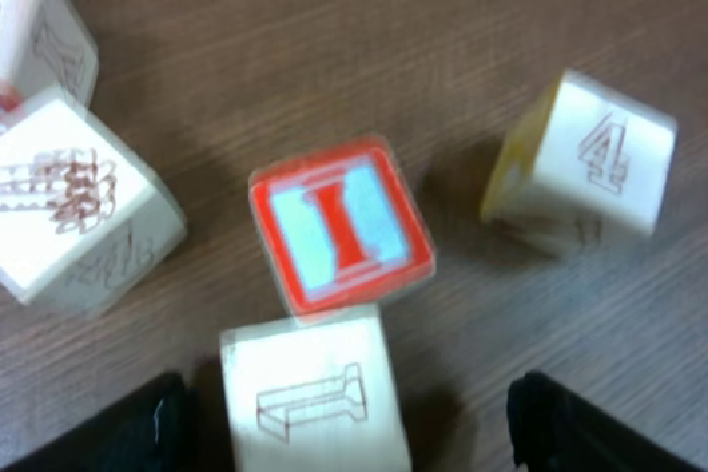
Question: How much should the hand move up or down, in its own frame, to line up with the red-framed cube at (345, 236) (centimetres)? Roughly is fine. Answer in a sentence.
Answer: It's 3 centimeters up.

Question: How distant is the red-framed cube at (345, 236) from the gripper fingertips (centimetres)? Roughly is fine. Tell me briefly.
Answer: 4 centimeters from the fingertips.

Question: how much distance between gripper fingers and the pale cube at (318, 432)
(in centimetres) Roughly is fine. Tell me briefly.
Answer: Around 2 centimeters to the pale cube at (318, 432).

